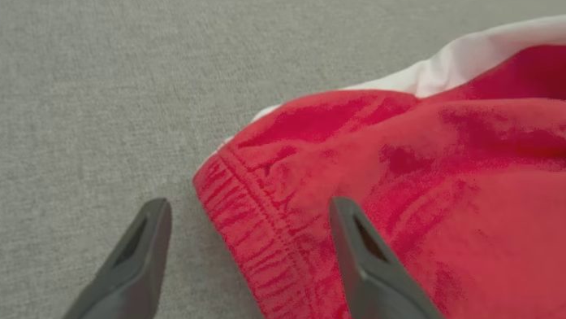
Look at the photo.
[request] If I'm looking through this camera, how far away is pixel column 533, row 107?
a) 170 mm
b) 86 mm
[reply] a
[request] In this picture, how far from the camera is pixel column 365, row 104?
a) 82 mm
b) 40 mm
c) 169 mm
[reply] c
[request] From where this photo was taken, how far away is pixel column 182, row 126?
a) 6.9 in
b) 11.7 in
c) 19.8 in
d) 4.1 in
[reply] a
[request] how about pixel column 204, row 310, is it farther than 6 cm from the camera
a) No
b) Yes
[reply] b
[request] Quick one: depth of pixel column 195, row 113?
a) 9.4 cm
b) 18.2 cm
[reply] b
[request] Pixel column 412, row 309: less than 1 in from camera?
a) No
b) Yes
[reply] a
